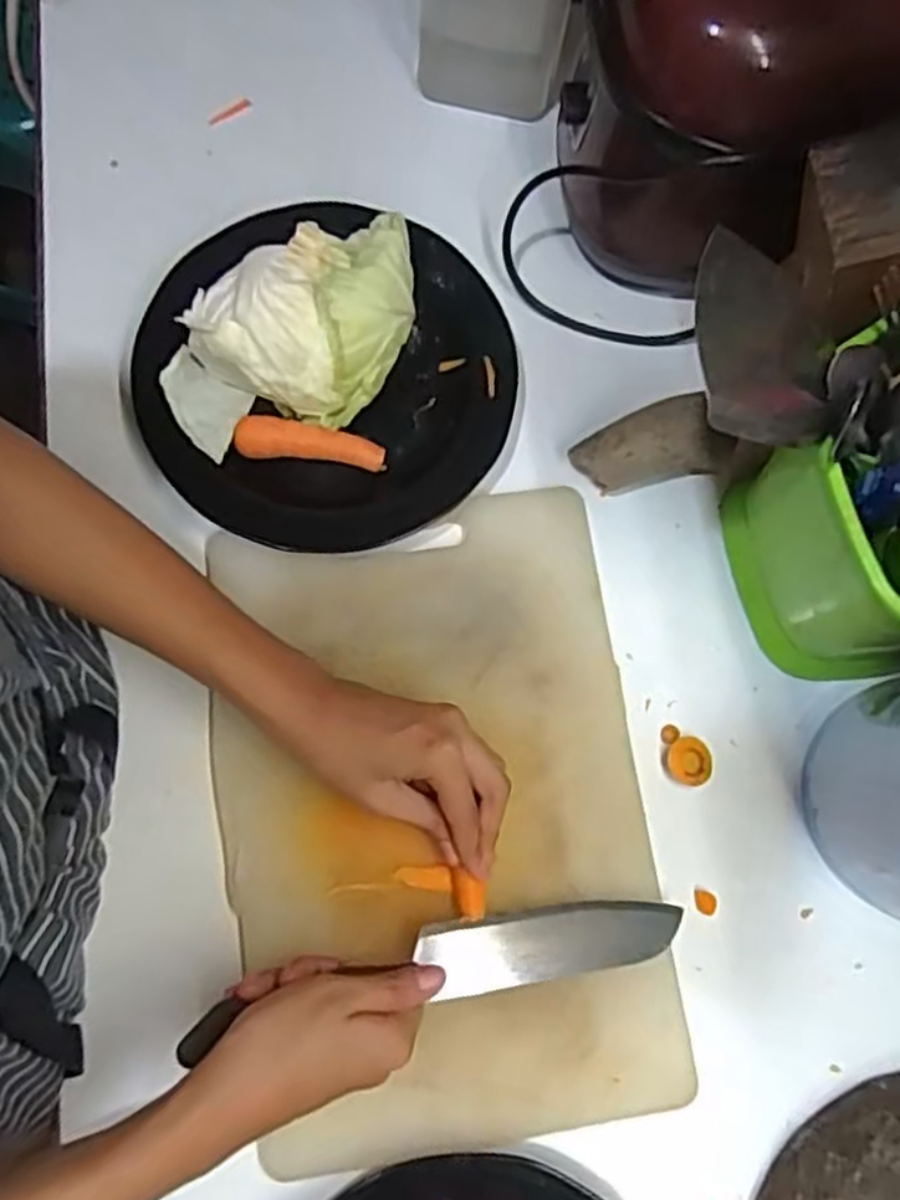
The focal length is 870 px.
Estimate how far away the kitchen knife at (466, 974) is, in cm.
44.2
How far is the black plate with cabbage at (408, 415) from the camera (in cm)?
51.4
